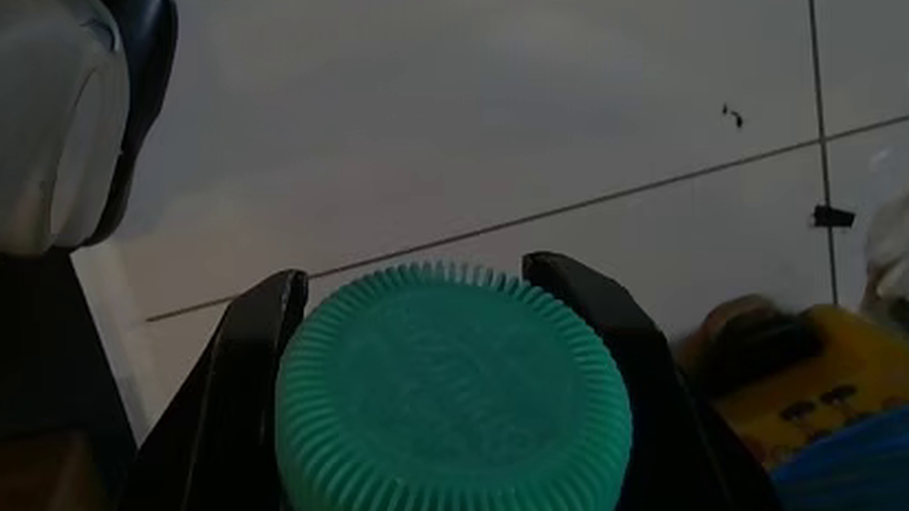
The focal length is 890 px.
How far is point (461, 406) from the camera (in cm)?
6.7
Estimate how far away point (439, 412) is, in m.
0.066
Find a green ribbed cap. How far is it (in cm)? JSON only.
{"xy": [454, 421], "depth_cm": 6.6}
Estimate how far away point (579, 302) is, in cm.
8.7
